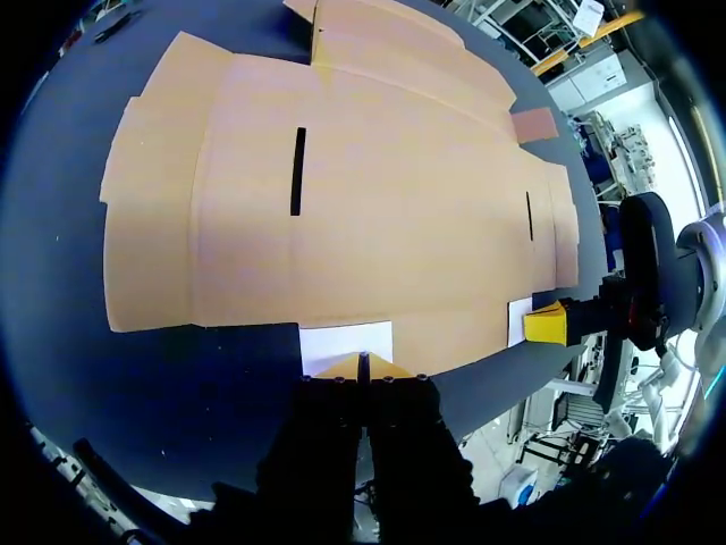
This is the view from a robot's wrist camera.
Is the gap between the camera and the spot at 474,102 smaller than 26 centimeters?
yes
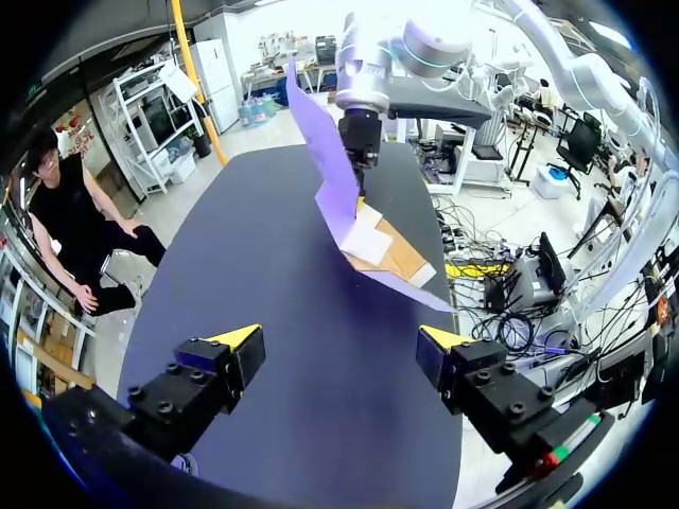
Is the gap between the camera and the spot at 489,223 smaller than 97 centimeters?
no
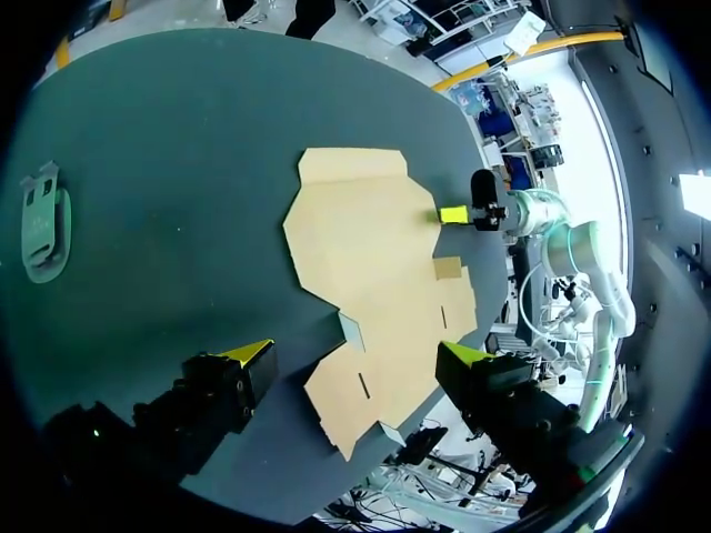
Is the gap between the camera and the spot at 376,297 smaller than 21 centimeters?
no
